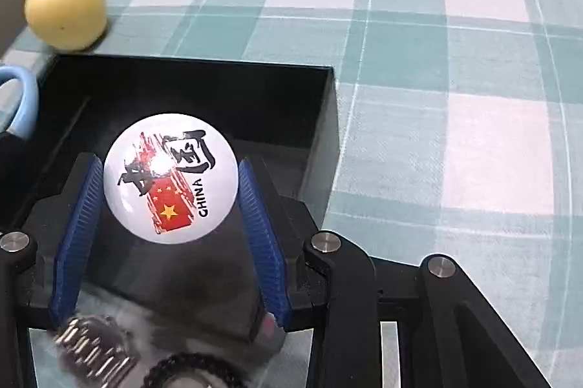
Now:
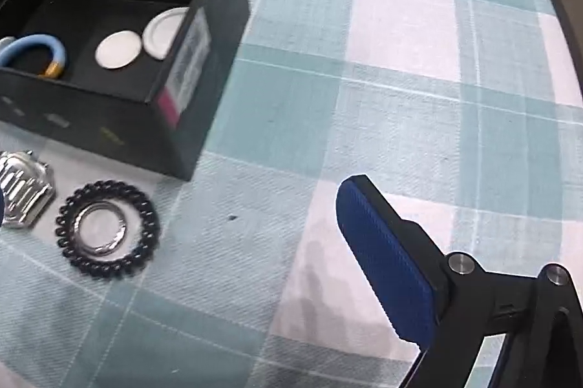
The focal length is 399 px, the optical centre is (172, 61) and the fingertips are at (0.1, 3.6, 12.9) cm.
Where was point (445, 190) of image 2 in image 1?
[530, 337]
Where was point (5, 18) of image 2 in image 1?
[67, 153]
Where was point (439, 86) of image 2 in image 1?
[534, 223]
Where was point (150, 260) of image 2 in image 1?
out of view
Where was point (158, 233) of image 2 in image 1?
out of view
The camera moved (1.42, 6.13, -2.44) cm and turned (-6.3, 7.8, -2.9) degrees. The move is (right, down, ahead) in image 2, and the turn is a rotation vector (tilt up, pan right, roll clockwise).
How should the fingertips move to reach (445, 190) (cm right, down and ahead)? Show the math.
Match in image 1: (530, 337)
Lens distortion: too large to triangulate
Depth by eye ≈ 14.9 cm
Right of the camera ≈ 12.9 cm
Down from the camera ≈ 6.1 cm
From the fingertips = (right, down, depth) − fingertips = (12.9, 6.1, 14.9) − (0.1, 3.6, 12.9) = (12.8, 2.5, 2.0) cm
If I closed now, would that point be between the fingertips? no
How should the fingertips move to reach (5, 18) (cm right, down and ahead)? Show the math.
Match in image 1: (67, 153)
Lens distortion: too large to triangulate
Depth by eye ≈ 26.9 cm
Right of the camera ≈ -12.1 cm
Down from the camera ≈ -3.2 cm
From the fingertips = (right, down, depth) − fingertips = (-12.1, -3.2, 26.9) − (0.1, 3.6, 12.9) = (-12.2, -6.8, 14.0) cm
If I closed now, would that point be between the fingertips? no
